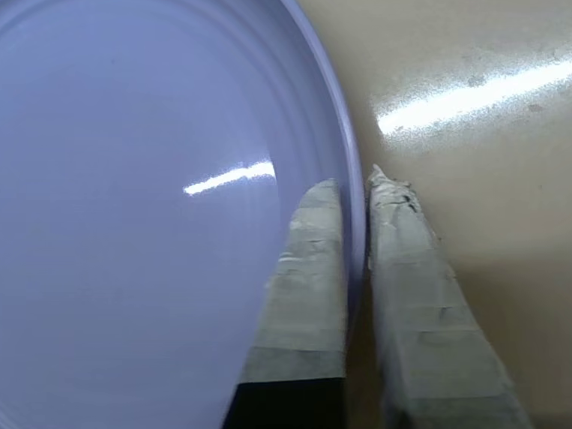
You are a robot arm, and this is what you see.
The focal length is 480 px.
- What depth does the camera see the spot at [239, 192] at (centimetres)? Leave out the unit.
= 16.5
- At what distance from the camera does the spot at [83, 416] appear (centimetres)? Leave out the unit.
= 17.6
- How far away does the spot at [526, 371] sit from the point where this was shot (centimetres)? Leave out the unit.
= 12.9
- Please report the distance between the lens and the spot at [164, 28]. (in centimetres) Leave out the unit.
= 17.0
- Relative to the camera, is the spot at [267, 234] nearer than the spot at [18, 288]?
= Yes
- I need to know if the spot at [214, 283] is closer than 9cm to the camera.
= No
